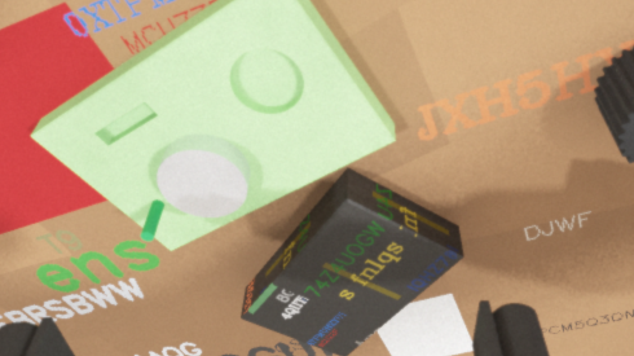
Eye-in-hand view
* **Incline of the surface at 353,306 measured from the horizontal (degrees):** 0
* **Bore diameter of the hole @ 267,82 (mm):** 20
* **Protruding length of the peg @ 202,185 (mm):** 8
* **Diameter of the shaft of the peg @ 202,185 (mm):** 26
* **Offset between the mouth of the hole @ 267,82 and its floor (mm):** 4
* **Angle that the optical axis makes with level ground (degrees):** 50
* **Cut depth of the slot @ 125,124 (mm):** 4
